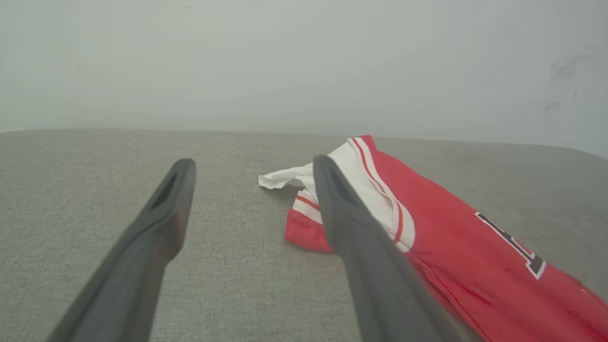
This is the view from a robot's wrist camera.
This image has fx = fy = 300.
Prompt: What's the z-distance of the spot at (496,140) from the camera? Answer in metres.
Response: 0.780 metres

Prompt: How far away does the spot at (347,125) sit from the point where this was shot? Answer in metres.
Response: 0.676 metres

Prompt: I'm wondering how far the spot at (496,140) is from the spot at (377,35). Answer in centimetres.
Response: 43.2 centimetres

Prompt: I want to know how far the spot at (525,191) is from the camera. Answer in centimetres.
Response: 41.0 centimetres

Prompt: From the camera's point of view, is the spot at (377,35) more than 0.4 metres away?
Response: yep

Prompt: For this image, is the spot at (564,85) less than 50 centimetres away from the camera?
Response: nope

